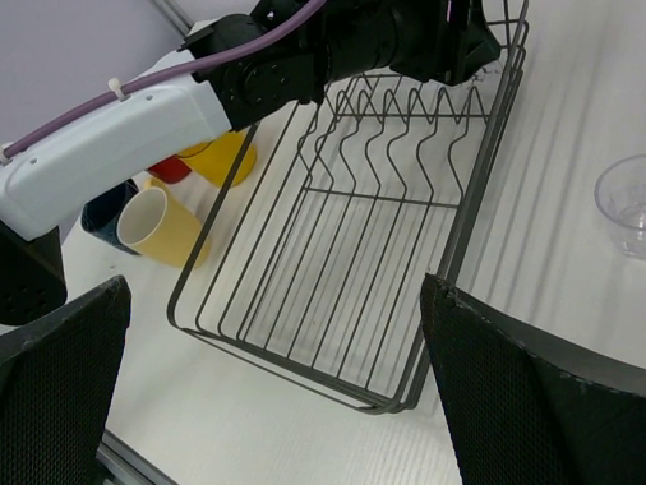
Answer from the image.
The left/right displacement of the rack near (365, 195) relative to the tool tip is 4.0in right.
To be level with the rack, the gripper must still advance 11.8in.
